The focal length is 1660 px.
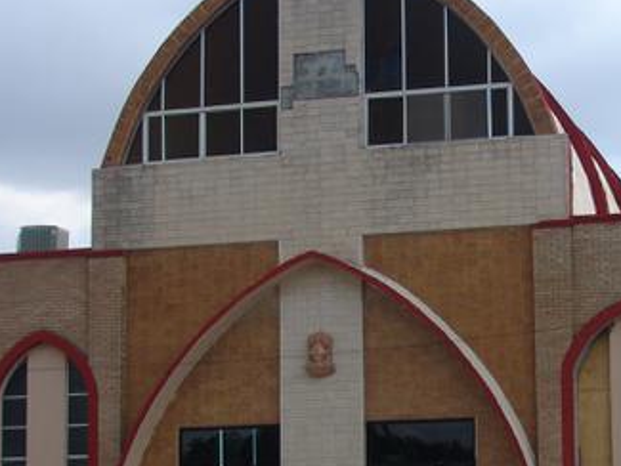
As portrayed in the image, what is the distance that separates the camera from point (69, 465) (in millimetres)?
31293

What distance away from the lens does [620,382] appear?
2855 cm

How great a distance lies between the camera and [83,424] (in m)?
31.4

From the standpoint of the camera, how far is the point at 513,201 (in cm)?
2961

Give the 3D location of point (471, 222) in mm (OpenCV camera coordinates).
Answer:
(2894, -194, 29811)

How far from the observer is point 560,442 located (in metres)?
28.5

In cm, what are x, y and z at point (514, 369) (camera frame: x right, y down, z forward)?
(362, 242, 2915)

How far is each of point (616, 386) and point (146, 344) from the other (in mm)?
8829

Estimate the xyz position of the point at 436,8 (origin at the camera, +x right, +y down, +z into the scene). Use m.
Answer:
(2.36, -4.20, 31.09)

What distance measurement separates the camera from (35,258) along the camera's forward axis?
3205cm

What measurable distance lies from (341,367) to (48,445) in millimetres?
5791

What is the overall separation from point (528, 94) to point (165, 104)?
716 centimetres

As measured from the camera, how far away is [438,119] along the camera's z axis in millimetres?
30616

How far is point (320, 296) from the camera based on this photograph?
3062cm

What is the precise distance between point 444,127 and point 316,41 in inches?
119

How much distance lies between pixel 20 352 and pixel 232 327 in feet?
13.4

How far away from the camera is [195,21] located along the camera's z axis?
32.5 m

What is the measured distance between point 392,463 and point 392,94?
22.5ft
